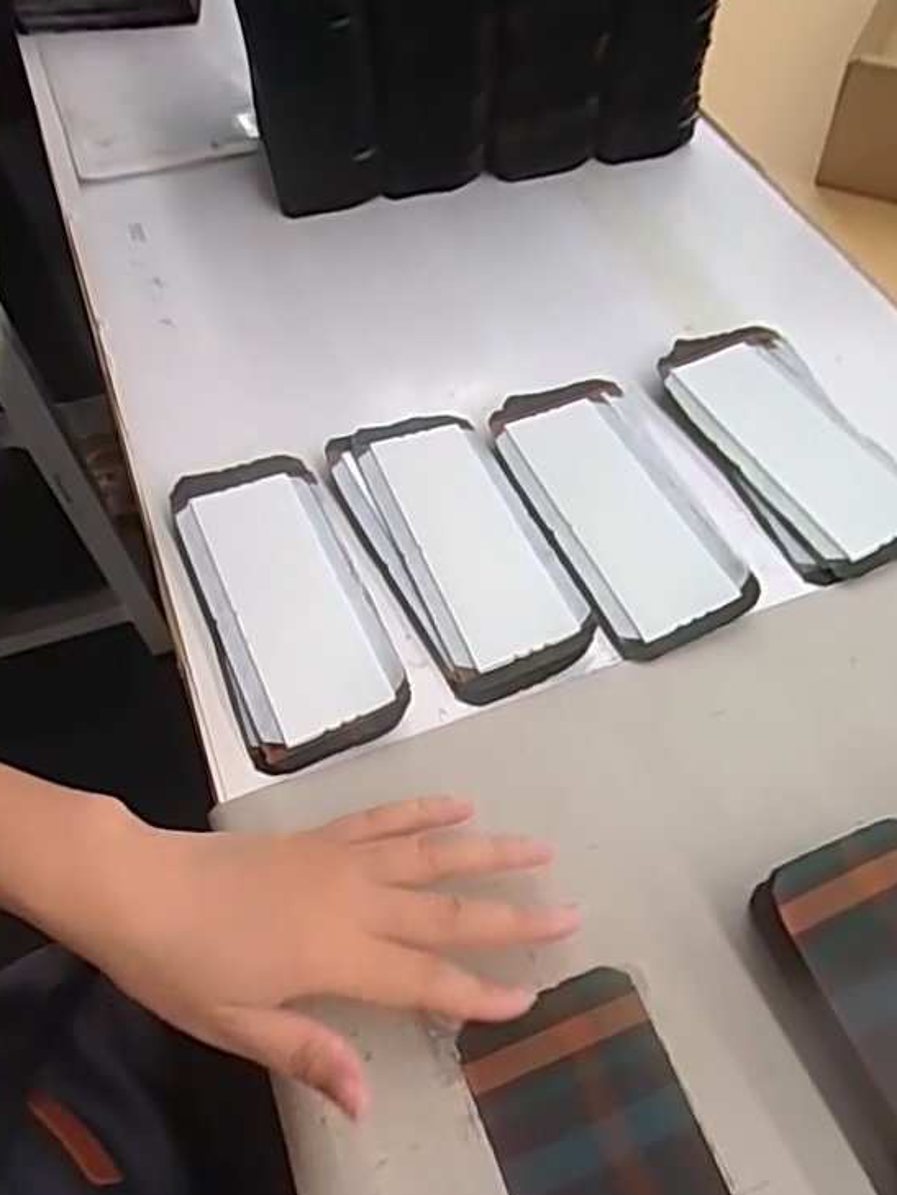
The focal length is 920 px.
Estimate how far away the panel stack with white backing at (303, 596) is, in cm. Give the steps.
Endpoints: (239, 465), (338, 754)
Real size ≈ 14.8 cm
Apparent size = √((338 - 239)² + (754 - 465)²) = 305 px
Depth = focal length · real size / apparent size = 920 · 14.8 / 305 = 44.6 cm
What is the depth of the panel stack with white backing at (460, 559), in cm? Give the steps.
Endpoints: (382, 426), (538, 684)
Real size ≈ 15.3 cm
Apparent size = √((538 - 382)² + (684 - 426)²) = 301 px
Depth = focal length · real size / apparent size = 920 · 15.3 / 301 = 46.8 cm
